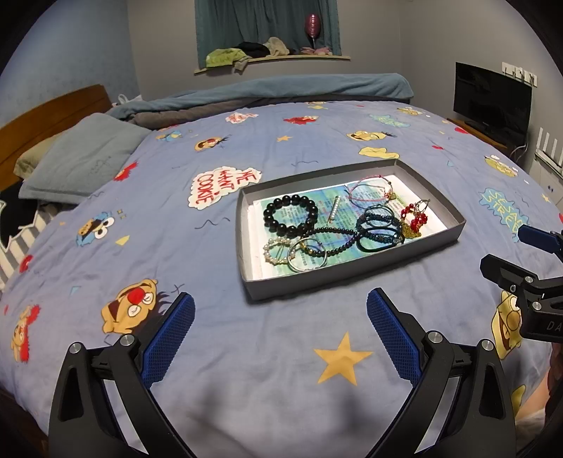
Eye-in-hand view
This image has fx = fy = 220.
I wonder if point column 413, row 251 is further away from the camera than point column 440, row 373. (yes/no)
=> Yes
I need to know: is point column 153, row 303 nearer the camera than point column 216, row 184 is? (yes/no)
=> Yes
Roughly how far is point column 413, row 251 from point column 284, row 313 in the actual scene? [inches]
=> 6.4
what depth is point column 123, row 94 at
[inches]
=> 49.8
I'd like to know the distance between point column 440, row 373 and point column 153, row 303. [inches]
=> 11.0
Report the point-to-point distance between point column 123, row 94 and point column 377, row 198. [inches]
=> 86.4
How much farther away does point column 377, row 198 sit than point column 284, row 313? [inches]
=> 4.5
